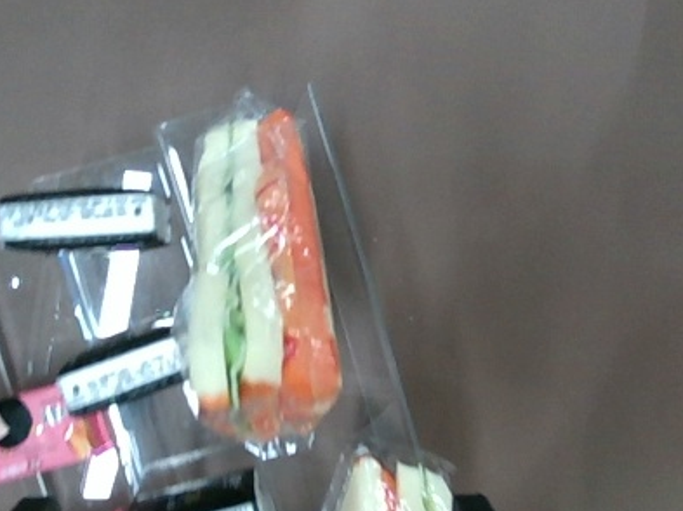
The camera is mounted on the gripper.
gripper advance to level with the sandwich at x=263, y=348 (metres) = 0.066
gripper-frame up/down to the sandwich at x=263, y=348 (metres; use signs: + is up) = +0.020
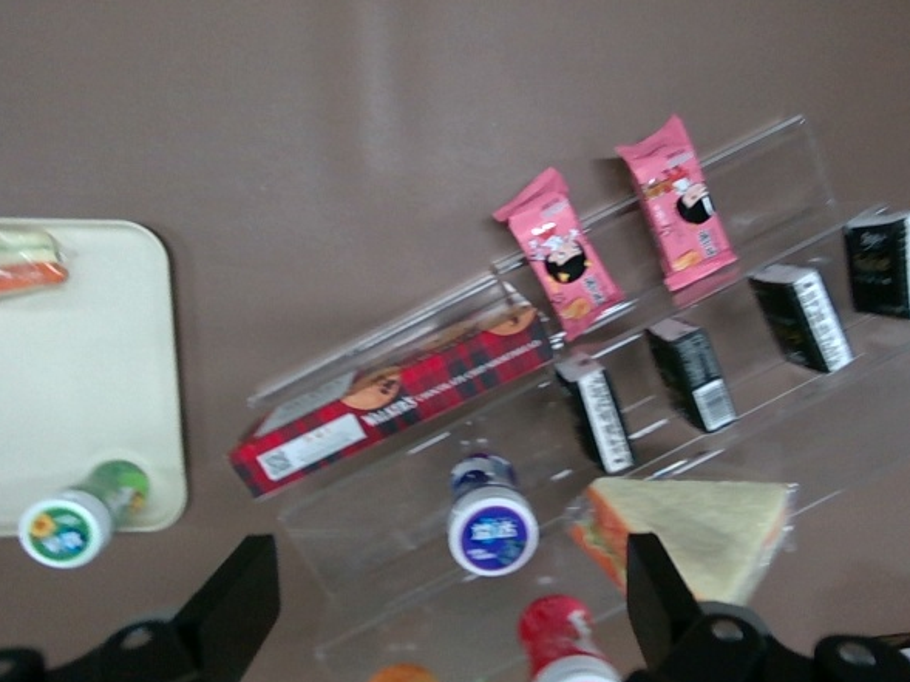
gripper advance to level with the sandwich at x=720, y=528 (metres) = 0.188
